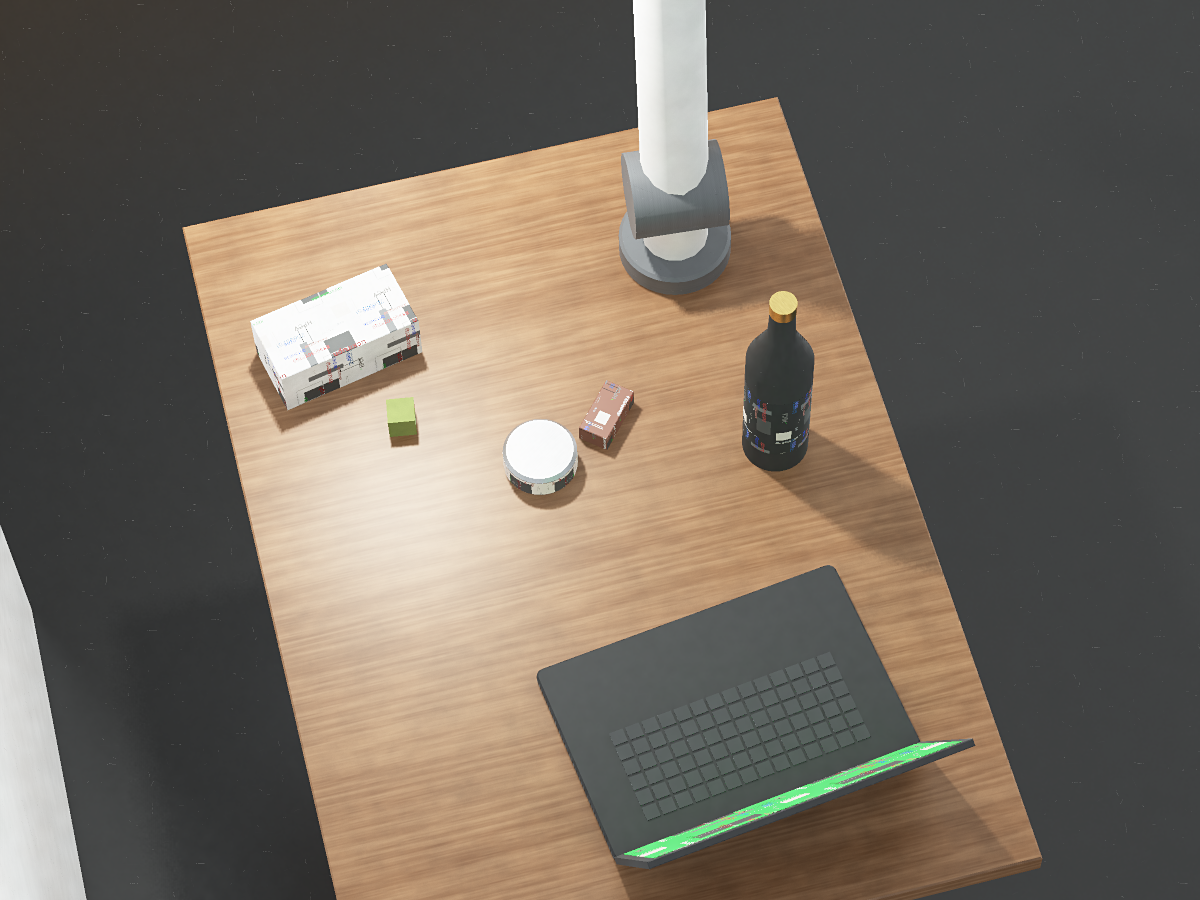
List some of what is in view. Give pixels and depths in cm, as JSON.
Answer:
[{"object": "block", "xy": [401, 417], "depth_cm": 373.7}, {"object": "box", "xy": [606, 415], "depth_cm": 374.0}]

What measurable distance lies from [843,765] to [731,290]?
2.062 feet

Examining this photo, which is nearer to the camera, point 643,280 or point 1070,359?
point 643,280

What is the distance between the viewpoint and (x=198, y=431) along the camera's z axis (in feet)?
15.661

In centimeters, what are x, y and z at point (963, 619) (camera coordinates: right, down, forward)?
(51.3, 23.9, 460.0)

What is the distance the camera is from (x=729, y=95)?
16.591 feet

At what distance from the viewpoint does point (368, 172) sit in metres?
4.997

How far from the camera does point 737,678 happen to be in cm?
358.7

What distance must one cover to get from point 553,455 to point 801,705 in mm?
410

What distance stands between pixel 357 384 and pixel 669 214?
0.416 metres

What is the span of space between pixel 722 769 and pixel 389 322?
659 millimetres

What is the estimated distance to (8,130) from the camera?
5.047 metres

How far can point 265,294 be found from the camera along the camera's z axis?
3.860 metres

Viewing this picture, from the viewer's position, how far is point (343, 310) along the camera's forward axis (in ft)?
12.349

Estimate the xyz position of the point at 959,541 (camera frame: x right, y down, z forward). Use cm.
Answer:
(51.4, 13.1, 466.2)

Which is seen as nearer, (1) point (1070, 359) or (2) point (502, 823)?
(2) point (502, 823)

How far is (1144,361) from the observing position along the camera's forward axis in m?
4.806

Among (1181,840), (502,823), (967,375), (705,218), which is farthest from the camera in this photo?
(967,375)
